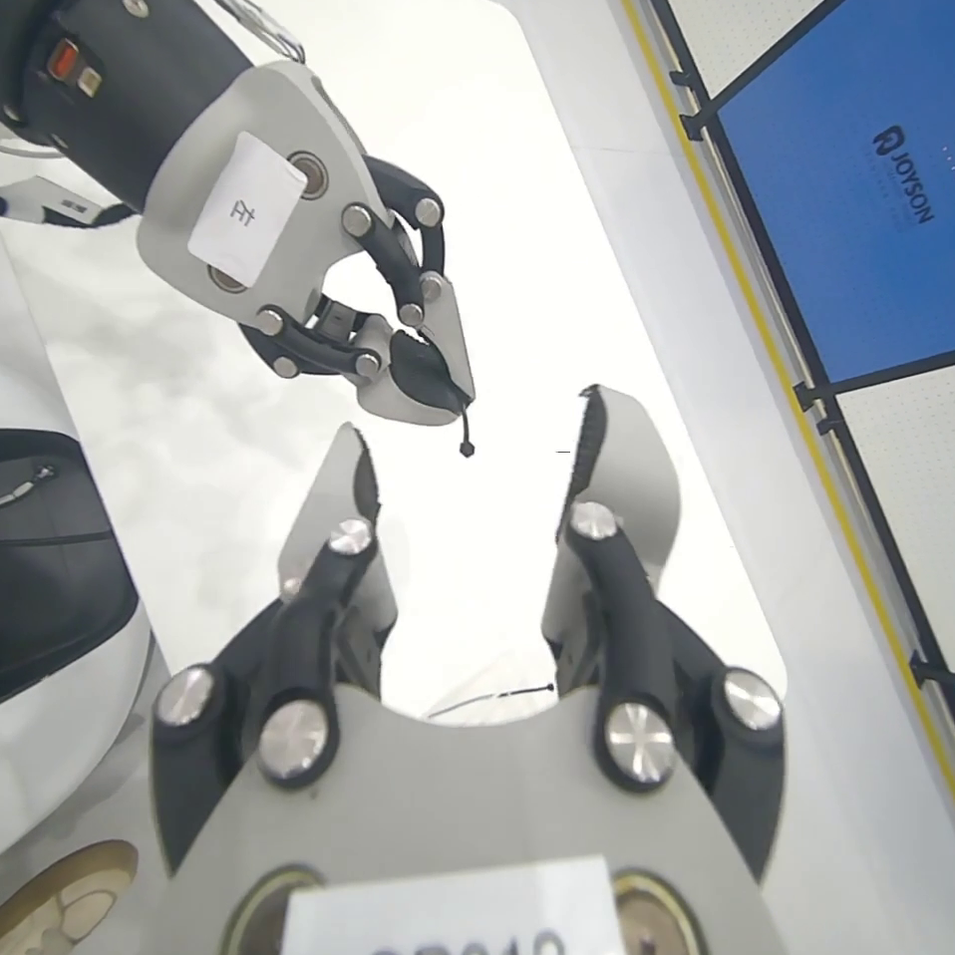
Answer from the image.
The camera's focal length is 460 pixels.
In the photo, the white sticker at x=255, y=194 appears, relative to the white label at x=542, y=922, more to the left.
The way the white sticker must go, vertically in the frame, to land at the white label is down.
In distance from the camera, the white sticker compared with the white label is farther.
